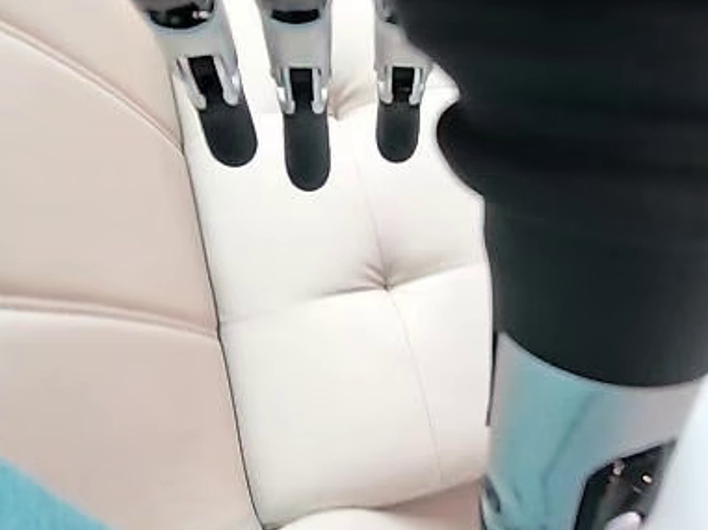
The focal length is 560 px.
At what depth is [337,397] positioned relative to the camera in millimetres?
547

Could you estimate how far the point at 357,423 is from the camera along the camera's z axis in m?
0.535

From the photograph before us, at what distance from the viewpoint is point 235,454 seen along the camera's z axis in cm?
52.3

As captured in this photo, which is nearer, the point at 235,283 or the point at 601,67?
the point at 601,67

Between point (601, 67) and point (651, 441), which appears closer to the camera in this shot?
point (601, 67)

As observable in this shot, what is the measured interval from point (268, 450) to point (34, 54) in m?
0.377

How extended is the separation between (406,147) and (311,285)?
416 millimetres

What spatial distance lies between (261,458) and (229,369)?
9.6 centimetres

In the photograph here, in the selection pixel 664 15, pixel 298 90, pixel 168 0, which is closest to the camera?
pixel 664 15

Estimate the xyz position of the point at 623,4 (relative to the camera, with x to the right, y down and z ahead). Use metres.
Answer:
(0.022, -0.021, 0.045)

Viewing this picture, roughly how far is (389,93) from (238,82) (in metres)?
0.046

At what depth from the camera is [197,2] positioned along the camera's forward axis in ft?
0.420

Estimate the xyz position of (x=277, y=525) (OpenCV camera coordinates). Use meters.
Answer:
(-0.071, 0.243, 0.516)

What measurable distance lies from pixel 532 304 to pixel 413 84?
124 mm

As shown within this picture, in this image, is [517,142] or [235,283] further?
[235,283]

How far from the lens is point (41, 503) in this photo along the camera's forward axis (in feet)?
0.325

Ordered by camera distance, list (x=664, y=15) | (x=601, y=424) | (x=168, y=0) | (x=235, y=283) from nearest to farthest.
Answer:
(x=664, y=15), (x=601, y=424), (x=168, y=0), (x=235, y=283)

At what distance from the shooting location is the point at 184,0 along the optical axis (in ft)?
0.405

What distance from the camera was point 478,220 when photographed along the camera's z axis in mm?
603

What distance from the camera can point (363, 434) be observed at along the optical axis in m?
0.531

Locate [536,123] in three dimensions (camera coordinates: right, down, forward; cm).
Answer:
(1.8, -1.4, 5.5)

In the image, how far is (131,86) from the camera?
542mm

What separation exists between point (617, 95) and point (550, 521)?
0.066 m
